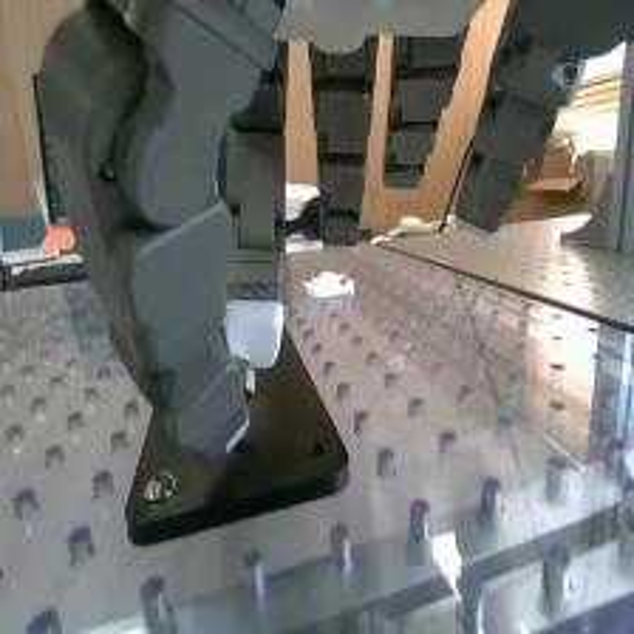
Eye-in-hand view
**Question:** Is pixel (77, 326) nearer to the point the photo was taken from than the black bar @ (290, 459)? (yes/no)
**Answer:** no

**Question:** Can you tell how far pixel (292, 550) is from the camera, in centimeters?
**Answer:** 10.7 cm

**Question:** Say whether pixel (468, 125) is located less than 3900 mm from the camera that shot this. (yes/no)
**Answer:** yes

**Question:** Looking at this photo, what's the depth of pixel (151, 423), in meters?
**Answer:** 0.154 m

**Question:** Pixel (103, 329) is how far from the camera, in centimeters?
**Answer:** 30.4 cm

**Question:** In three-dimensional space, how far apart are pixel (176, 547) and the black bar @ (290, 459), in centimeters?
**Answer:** 3.9 cm

